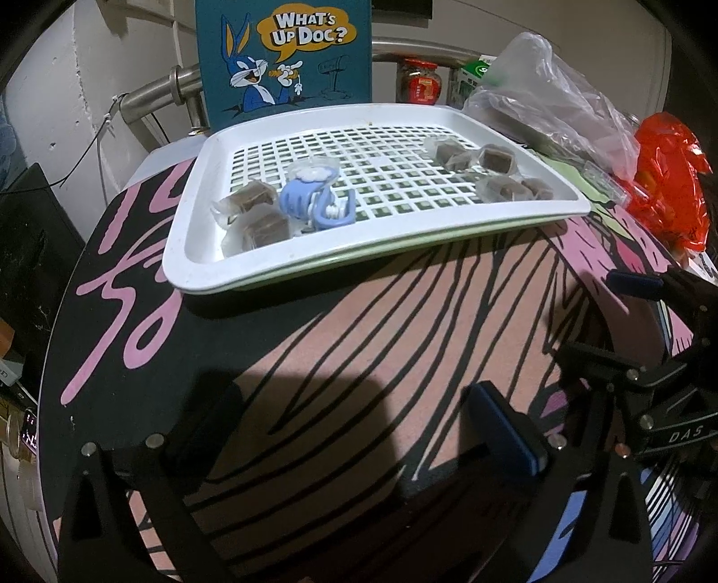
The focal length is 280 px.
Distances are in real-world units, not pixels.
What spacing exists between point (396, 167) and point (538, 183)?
0.413 ft

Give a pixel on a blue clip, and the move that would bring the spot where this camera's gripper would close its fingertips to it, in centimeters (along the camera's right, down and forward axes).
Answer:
(310, 206), offset (-2.5, -8.8, 1.3)

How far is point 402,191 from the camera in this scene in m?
0.189

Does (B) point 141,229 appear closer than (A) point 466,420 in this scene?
No

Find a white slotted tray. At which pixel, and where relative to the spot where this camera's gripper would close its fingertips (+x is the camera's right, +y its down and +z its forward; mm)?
(189, 251), offset (-87, -61, -7)

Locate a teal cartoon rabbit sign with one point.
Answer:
(287, 58)

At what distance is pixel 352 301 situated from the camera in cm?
14.4

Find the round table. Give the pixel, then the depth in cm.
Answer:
(314, 341), 13.0 cm

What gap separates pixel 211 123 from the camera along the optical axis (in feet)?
1.000

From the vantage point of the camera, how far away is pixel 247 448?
3.87 inches

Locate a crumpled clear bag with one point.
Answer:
(552, 94)

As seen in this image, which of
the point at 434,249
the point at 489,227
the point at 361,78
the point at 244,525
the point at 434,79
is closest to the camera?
the point at 244,525

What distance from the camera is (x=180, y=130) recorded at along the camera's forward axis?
48.0cm

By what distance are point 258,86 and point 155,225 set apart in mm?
274

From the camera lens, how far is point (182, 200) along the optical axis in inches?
5.89

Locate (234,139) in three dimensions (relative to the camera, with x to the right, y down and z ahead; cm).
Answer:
(-13.8, -18.5, 25.0)

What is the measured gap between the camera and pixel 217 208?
0.155 meters

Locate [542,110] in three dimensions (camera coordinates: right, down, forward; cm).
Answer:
(29.8, -30.8, 28.1)

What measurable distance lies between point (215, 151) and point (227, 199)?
112 mm

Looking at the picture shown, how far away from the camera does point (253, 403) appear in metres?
0.111

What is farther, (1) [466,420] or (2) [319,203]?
(2) [319,203]

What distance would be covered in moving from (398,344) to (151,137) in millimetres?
666
